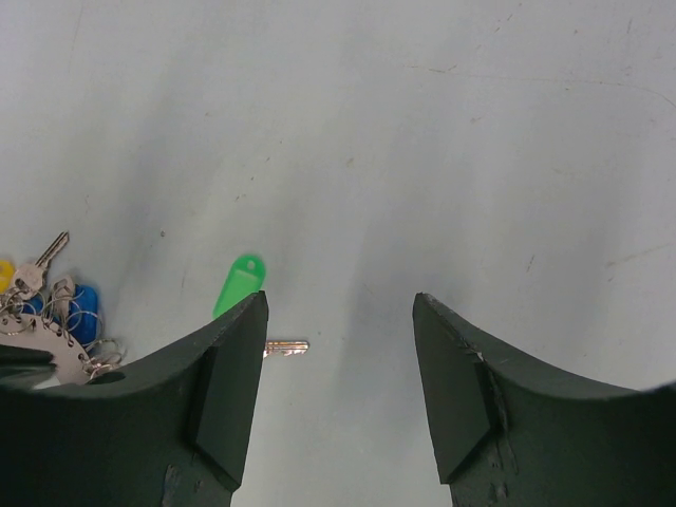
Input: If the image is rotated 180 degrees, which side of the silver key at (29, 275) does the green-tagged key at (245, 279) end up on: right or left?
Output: Left
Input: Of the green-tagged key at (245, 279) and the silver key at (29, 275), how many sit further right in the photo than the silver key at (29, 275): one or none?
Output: One
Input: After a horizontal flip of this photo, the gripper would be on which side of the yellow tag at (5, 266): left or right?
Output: Left
